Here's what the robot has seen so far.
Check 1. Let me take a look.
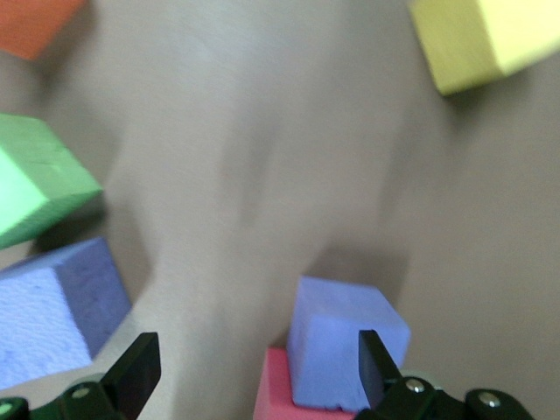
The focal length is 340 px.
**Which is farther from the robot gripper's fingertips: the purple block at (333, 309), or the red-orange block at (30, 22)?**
red-orange block

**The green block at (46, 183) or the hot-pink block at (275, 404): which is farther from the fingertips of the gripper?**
green block

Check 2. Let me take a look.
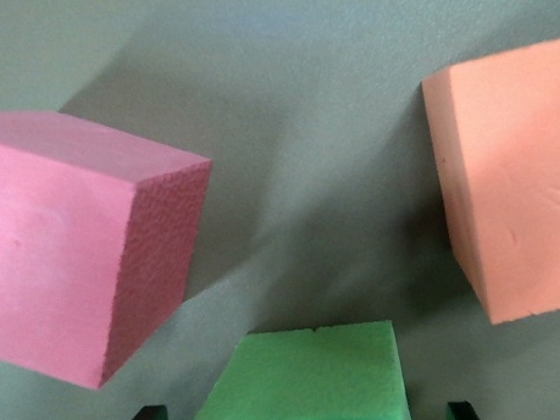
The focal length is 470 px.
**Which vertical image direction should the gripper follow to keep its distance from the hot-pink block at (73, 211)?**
down

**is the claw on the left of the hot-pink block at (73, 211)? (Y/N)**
N

